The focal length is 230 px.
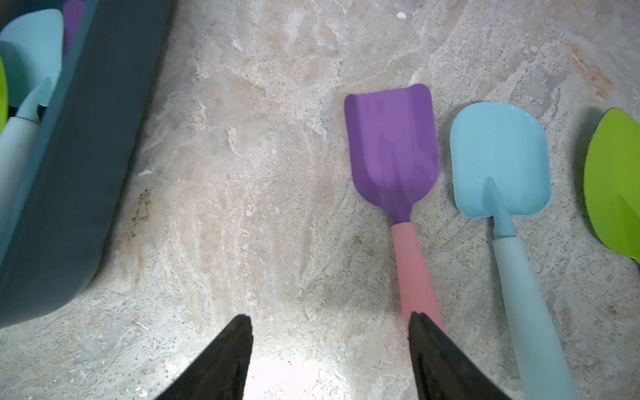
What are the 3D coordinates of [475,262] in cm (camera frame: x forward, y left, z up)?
(16.8, -11.7, -4.4)

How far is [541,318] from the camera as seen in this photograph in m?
0.138

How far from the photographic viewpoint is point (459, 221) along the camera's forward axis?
0.573ft

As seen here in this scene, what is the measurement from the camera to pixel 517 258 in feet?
0.496

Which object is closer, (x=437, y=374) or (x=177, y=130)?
(x=437, y=374)

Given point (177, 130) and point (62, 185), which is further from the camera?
point (177, 130)

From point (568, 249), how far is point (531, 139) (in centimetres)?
8.2

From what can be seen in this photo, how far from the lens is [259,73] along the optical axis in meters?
0.208

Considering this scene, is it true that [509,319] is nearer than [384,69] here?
Yes

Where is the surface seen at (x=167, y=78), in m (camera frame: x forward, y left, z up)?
(0.212, 0.142, 0.106)

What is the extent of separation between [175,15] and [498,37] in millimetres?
312

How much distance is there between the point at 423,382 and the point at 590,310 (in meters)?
0.173

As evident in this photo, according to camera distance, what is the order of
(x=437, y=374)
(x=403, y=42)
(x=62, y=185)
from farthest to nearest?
(x=403, y=42), (x=62, y=185), (x=437, y=374)

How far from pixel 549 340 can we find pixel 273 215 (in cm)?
19.5

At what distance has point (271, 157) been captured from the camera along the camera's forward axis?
0.192 meters

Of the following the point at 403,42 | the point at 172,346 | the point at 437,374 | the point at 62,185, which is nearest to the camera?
the point at 437,374

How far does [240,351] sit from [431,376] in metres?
0.071

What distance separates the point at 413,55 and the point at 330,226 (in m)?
0.165

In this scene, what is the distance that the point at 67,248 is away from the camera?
0.476 ft

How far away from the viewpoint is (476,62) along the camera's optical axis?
0.661 ft

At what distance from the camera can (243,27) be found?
0.719ft

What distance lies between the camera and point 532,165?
0.175 metres

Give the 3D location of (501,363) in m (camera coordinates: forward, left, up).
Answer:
(0.155, -0.126, -0.106)
